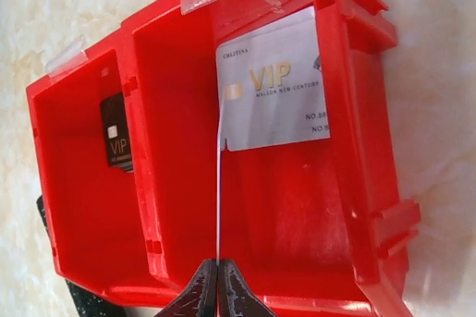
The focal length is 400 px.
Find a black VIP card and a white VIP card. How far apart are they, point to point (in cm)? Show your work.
Black VIP card: at (113, 108), depth: about 31.0 cm
White VIP card: at (271, 87), depth: about 21.8 cm
Difference in the image plane: about 11.4 cm
Depth difference = 31.0 - 21.8 = 9.2 cm
Distance = sqrt(difference in the image plane^2 + depth difference^2) = sqrt(11.4^2 + 9.2^2) = 14.6 cm
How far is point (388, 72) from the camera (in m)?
0.206
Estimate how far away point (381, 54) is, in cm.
20.7
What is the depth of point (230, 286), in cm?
11.2
